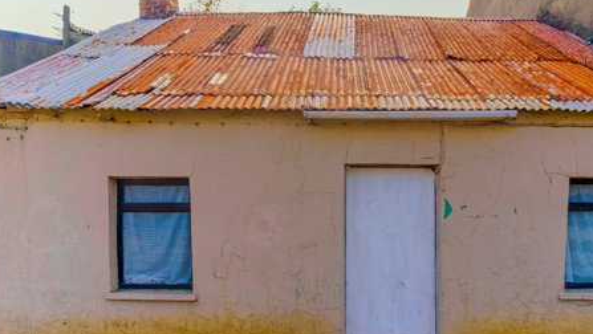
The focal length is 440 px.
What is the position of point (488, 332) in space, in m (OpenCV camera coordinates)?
(2.34, 2.01, 5.12)

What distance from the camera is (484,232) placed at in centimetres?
514

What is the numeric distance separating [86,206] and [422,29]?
6308 mm

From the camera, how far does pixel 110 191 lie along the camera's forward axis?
557 centimetres

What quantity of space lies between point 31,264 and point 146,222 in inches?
56.9

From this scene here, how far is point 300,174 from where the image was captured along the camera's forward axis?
5.32m

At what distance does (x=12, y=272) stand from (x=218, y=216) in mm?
2618

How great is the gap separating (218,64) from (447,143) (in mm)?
3408

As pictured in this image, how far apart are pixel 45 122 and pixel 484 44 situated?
6.51 metres

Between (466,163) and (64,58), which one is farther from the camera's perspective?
(64,58)

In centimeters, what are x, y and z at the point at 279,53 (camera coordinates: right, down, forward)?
(-25, -175, 679)

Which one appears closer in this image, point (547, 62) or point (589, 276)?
point (589, 276)

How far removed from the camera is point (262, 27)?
8.21m

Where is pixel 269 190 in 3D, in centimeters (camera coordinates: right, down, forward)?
(-31, 28, 537)

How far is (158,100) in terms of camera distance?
17.2ft

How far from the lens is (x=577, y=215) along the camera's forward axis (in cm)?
518

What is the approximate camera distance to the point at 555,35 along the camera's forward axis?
7548mm

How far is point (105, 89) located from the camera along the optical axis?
5.58 meters

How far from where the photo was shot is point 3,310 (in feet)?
18.6

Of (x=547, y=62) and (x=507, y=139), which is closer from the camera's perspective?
(x=507, y=139)

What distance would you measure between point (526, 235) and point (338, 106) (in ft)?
9.04
